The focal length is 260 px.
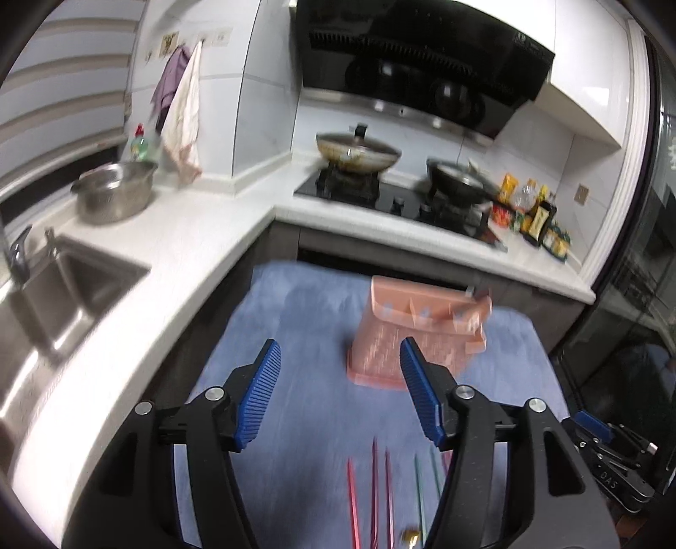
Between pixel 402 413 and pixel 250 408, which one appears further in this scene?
pixel 402 413

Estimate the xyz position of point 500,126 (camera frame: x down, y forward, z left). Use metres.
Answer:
(-0.635, 0.825, -0.696)

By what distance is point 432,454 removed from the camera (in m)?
0.276

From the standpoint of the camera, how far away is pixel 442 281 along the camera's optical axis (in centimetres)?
77.0

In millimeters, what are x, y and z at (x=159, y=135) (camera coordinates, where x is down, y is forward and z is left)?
(-424, 570, 549)

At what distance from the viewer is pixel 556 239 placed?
2.971 feet

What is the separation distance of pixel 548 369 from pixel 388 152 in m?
0.823

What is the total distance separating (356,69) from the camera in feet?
2.566

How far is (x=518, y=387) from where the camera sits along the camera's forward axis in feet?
1.250

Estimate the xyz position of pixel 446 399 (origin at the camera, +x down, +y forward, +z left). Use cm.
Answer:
(4.1, 7.2, -3.5)

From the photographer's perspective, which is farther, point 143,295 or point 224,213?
point 224,213

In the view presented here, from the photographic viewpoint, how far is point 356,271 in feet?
2.587

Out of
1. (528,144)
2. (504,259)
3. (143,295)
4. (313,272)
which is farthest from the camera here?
(528,144)

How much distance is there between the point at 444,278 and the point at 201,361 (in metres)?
0.699

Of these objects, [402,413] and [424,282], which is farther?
[424,282]

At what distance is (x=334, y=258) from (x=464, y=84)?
0.855 m

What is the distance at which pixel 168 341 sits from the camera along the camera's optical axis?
0.986ft

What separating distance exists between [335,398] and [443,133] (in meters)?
1.164

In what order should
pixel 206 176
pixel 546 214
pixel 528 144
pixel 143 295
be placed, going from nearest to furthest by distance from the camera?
pixel 143 295 → pixel 206 176 → pixel 546 214 → pixel 528 144

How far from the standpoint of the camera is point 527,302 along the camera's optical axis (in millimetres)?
770

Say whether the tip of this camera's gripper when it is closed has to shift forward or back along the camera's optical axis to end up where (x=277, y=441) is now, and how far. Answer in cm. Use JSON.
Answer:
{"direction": "forward", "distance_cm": 13.7}

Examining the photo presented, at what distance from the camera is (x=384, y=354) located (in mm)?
324

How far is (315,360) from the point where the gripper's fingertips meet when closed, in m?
0.272

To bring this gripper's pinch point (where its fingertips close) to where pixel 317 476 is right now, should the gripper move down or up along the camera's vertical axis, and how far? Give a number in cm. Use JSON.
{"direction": "down", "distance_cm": 20.6}

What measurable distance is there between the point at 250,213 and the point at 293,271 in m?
0.199

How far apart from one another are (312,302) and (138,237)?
0.409 metres

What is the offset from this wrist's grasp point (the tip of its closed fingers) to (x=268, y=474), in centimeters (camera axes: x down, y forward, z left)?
(20.0, 10.0, 8.2)
